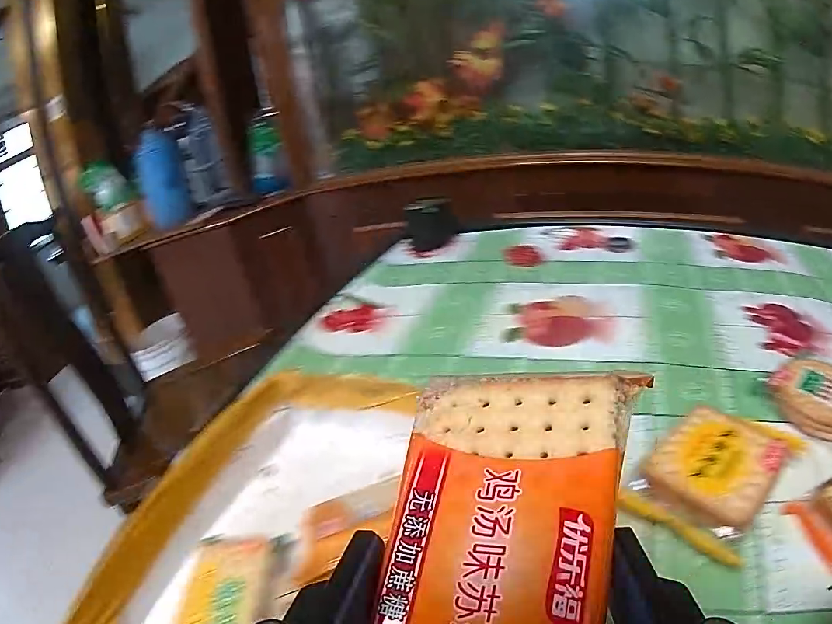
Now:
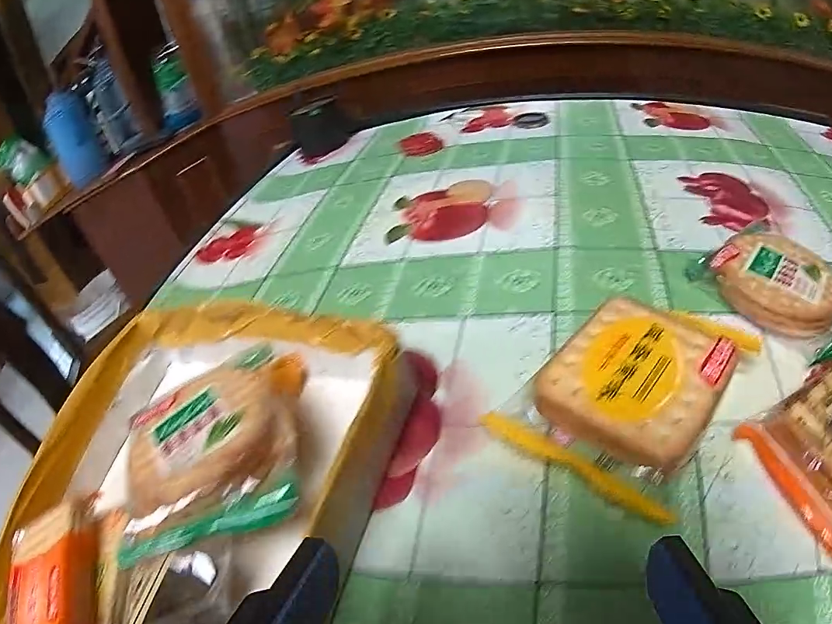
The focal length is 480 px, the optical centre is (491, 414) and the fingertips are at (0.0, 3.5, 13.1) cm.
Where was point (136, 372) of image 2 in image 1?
[267, 424]
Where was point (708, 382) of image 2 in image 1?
[769, 470]
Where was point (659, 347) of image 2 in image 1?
[733, 444]
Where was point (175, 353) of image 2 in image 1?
[310, 413]
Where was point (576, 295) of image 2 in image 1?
[667, 402]
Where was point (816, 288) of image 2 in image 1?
out of view
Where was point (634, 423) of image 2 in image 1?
[716, 496]
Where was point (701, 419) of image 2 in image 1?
[763, 495]
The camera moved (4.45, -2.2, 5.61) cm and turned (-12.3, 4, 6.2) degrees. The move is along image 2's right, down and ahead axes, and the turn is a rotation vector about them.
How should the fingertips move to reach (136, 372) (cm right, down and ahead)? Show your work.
Same point in image 1: (267, 424)
Lens distortion: too large to triangulate
Depth by eye ≈ 22.5 cm
Right of the camera ≈ -20.9 cm
Down from the camera ≈ -2.5 cm
Offset = (right, down, depth) − fingertips = (-20.9, -2.5, 22.5) − (0.0, 3.5, 13.1) = (-20.9, -6.0, 9.4) cm
Would closing now pinch that exact spot? no
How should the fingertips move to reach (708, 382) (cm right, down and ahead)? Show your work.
Same point in image 1: (769, 470)
Lens distortion: too large to triangulate
Depth by eye ≈ 17.2 cm
Right of the camera ≈ 8.4 cm
Down from the camera ≈ -1.2 cm
Offset = (right, down, depth) − fingertips = (8.4, -1.2, 17.2) − (0.0, 3.5, 13.1) = (8.4, -4.7, 4.1) cm
Would closing now pinch that exact spot? no
